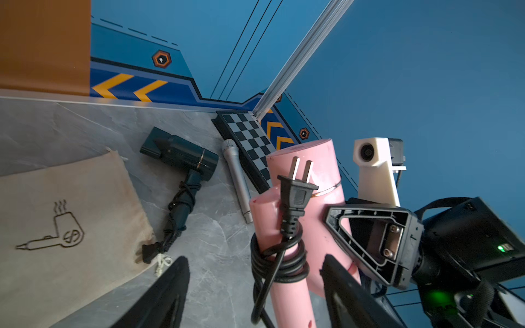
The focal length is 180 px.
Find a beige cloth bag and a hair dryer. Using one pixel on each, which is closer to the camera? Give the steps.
Beige cloth bag: at (93, 182), depth ≈ 31.5 cm
Hair dryer: at (189, 155), depth ≈ 40.5 cm
Depths: 31.5 < 40.5
Closer to the camera: beige cloth bag
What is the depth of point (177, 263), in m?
0.09
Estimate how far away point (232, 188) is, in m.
0.51
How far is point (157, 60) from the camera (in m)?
0.45
